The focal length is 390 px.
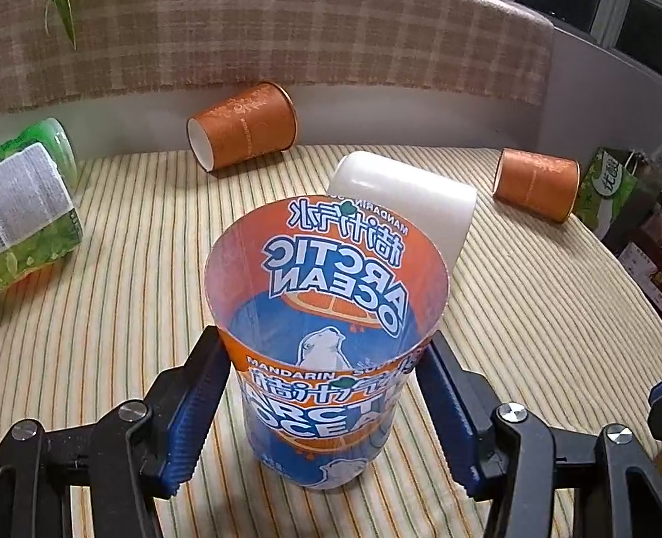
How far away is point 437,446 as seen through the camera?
19.3 centimetres

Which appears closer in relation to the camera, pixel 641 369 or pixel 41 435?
pixel 41 435

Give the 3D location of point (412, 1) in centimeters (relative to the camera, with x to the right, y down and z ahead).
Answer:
(8.6, -27.2, 32.3)

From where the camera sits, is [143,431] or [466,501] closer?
[143,431]

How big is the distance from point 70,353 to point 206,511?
0.390 ft

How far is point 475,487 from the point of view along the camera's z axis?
0.217 feet

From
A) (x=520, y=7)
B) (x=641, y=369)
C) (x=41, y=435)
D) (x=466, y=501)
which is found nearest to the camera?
(x=41, y=435)

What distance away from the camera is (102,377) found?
0.182 m

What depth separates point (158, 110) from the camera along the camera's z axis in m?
0.325

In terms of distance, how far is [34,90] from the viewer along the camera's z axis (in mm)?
252

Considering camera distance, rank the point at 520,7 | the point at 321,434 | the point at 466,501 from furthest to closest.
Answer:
the point at 520,7, the point at 466,501, the point at 321,434

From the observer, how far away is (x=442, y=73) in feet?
1.317

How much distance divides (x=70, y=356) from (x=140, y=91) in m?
0.250

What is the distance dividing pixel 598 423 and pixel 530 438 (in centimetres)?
21.8

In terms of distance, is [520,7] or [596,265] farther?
[520,7]

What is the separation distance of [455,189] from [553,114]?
44.2cm

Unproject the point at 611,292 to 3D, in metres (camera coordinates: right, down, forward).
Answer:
(0.277, 0.029, 0.309)

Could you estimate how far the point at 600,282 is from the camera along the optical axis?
318 mm

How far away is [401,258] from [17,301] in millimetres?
245

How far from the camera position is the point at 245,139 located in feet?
1.019

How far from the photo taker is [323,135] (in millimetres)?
407

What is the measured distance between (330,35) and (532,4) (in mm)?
1402

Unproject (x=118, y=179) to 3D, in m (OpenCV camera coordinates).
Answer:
(-0.189, -0.077, 0.301)
